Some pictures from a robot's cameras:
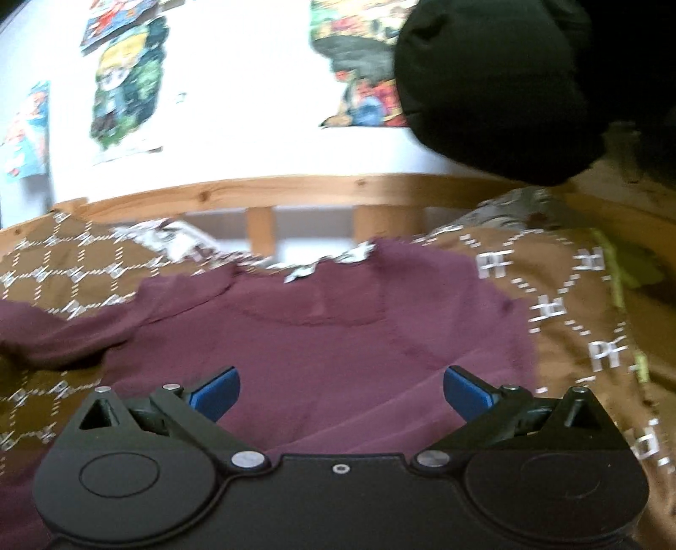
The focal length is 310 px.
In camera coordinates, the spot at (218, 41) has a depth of 0.457 m.
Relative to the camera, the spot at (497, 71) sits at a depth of 0.190 m.
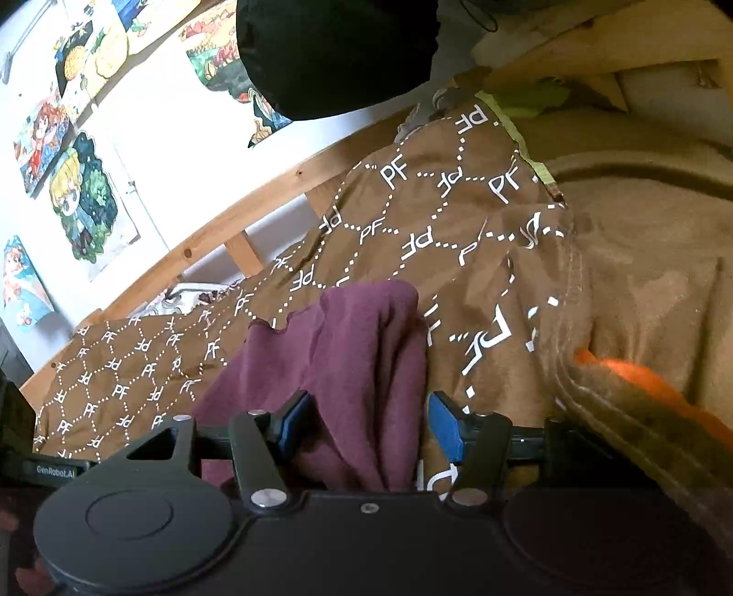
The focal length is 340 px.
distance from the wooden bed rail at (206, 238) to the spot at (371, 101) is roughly 0.427 m
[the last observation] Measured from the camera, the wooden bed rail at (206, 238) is 0.602 m away.
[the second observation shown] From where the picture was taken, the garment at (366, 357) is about 0.150 m away.
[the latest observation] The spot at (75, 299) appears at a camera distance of 0.718 m.
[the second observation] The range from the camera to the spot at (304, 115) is 0.346 m.
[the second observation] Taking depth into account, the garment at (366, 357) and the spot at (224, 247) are 0.574 m apart.
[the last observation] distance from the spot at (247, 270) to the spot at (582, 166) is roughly 0.590 m
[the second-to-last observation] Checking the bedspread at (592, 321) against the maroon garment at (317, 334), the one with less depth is the bedspread.
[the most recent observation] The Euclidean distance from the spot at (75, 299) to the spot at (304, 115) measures 0.882 m.
